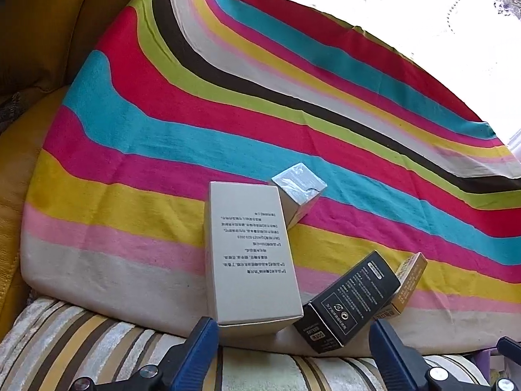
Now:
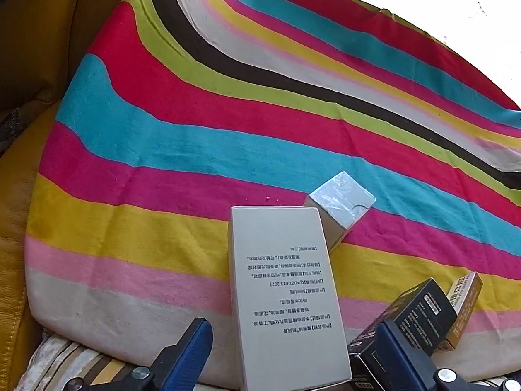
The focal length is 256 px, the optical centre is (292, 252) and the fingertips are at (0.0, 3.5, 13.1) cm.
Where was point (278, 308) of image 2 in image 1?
[243, 254]
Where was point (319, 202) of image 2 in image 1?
[279, 184]
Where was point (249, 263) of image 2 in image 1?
[222, 221]
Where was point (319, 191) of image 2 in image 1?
[279, 176]
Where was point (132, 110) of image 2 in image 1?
[126, 105]
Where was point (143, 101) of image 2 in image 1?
[135, 98]
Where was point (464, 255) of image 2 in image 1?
[413, 242]
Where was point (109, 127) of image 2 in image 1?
[105, 118]
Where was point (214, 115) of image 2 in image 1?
[195, 115]
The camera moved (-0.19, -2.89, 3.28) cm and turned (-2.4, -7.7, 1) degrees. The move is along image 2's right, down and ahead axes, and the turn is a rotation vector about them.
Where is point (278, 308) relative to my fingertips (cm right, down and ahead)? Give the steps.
In image 1: (243, 254)
Lens distortion: small
Corrected for the turn = (243, 254) rotated by (2.4, 7.7, -1) degrees = (278, 244)
Shift in y = 244 - 308 = -64 px
Pixels from centre = 244 - 252 = -8 px
Depth = (focal length * move down - pixels from centre * move ahead) / shift = (256 * (-2.89) - (-8) * 3.28) / (-64) = (-739.84 - (-26.24)) / (-64) = -713.6 / (-64) = 11.2 cm
Right of the camera = (x - centre x) * depth / focal length = (278 - 292) * 11.2 / 256 = -0.6 cm
Down from the camera = (y - centre y) * depth / focal length = (308 - 252) * 11.2 / 256 = 2.4 cm
From the fingertips = (right, down, depth) - fingertips = (-0.6, 2.4, 11.2) - (0.0, 3.5, 13.1) = (-0.6, -1.1, -1.9) cm
Between the fingers? maybe
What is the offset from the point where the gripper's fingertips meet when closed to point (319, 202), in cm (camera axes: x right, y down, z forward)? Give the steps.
In image 1: (279, 184)
Lens distortion: small
Corrected for the turn = (279, 184) rotated by (2.4, 7.7, -1) degrees = (312, 172)
Shift in y = 172 - 202 = -30 px
Pixels from centre = 172 - 252 = -80 px
Depth = (focal length * move down - pixels from centre * move ahead) / shift = (256 * (-2.89) - (-80) * 3.28) / (-30) = (-739.84 - (-262.4)) / (-30) = -477.44 / (-30) = 15.9 cm
Right of the camera = (x - centre x) * depth / focal length = (319 - 292) * 15.9 / 256 = 1.7 cm
Down from the camera = (y - centre y) * depth / focal length = (202 - 252) * 15.9 / 256 = -3.1 cm
From the fingertips = (right, down, depth) - fingertips = (1.7, -3.1, 15.9) - (0.0, 3.5, 13.1) = (1.7, -6.6, 2.8) cm
Between the fingers? no
